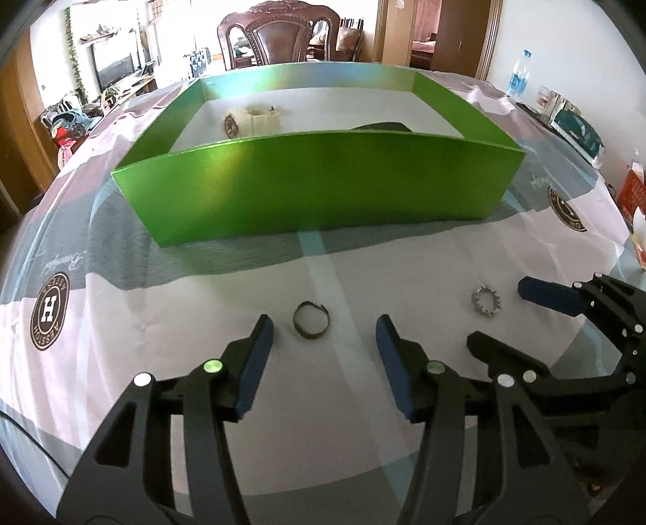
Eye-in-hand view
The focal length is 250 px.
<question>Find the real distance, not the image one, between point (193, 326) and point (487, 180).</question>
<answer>Approx. 8.5 in.</answer>
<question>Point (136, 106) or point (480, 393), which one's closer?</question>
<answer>Point (480, 393).</answer>
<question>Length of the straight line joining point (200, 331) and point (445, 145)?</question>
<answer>Approx. 6.9 in.</answer>
